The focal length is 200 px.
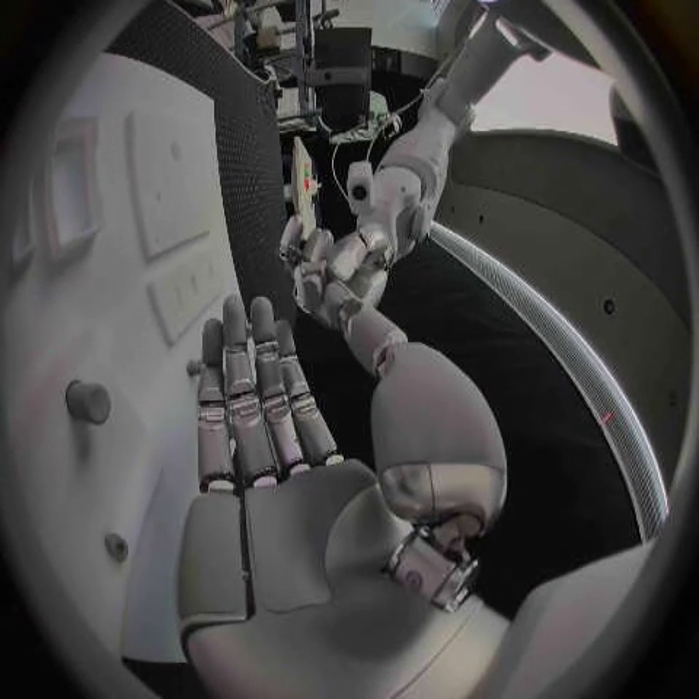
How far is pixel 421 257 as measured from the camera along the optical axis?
2052 millimetres

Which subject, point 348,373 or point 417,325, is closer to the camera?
point 348,373

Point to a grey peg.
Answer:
(88, 401)

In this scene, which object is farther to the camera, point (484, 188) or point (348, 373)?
point (484, 188)

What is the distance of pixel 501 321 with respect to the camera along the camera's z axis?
1316 mm

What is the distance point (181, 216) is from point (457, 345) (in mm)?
1333

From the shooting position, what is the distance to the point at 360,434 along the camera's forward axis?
80.1 centimetres

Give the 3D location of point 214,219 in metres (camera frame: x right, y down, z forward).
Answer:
(-0.172, -0.139, 0.208)

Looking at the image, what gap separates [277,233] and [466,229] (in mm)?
2244

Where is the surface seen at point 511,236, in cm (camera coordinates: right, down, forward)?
(146.5, -78.7, 123.8)

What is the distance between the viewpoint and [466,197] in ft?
5.49

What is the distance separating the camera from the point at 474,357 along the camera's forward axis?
106.2 centimetres

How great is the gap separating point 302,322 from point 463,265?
1.96m

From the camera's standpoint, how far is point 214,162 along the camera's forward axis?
0.613 ft

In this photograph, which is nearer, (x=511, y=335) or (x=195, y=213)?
(x=195, y=213)

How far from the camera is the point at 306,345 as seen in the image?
3.725 feet

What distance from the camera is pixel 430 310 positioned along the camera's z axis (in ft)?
4.47

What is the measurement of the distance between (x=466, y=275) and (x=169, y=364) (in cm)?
233.8

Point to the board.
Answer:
[88,291]
